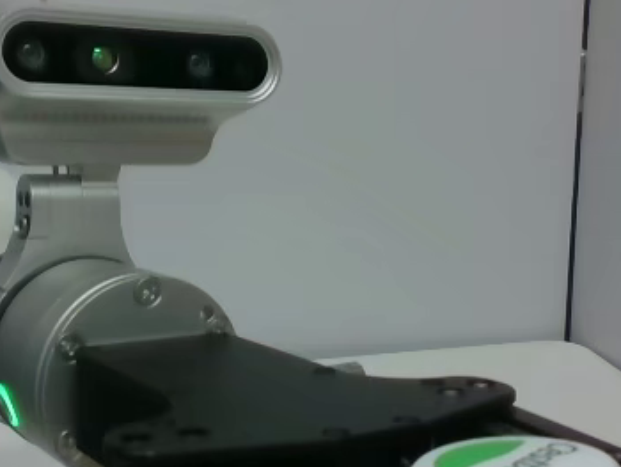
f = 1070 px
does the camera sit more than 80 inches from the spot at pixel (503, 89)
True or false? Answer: False
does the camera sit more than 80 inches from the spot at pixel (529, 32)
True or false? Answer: False
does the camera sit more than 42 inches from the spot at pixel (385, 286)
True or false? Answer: False
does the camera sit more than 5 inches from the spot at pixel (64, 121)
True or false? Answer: True
